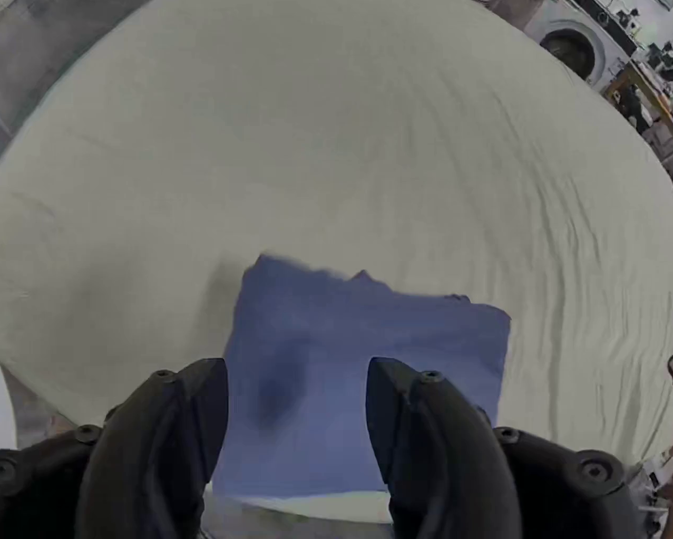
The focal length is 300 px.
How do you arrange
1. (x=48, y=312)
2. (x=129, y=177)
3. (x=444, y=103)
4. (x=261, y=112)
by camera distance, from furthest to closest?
(x=444, y=103)
(x=261, y=112)
(x=129, y=177)
(x=48, y=312)

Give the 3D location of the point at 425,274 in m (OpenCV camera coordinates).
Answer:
(0.084, 0.006, 0.276)

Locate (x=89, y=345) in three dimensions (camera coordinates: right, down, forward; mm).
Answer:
(-181, 65, 171)

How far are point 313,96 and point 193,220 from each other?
18.8cm

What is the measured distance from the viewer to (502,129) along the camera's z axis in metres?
0.38

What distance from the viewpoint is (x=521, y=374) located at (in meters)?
0.29

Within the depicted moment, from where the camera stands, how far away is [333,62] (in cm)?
31.4

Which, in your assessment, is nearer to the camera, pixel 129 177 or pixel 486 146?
pixel 129 177

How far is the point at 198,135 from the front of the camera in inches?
9.34

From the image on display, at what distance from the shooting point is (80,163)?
194 mm

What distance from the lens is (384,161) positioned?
29.3cm

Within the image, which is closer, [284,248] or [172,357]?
[172,357]

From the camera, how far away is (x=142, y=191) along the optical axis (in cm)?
21.0

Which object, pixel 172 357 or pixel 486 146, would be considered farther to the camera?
pixel 486 146

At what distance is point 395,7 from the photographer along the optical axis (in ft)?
1.36

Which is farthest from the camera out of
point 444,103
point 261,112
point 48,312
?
point 444,103

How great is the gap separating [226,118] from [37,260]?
8.73 inches

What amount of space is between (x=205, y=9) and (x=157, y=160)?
0.28m

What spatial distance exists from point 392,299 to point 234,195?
6.26 inches

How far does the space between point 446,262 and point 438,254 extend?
0.040ft

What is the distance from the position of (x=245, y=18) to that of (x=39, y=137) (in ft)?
1.00

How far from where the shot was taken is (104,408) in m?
0.16

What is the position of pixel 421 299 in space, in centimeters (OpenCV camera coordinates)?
(7.6, 2.8, 26.4)
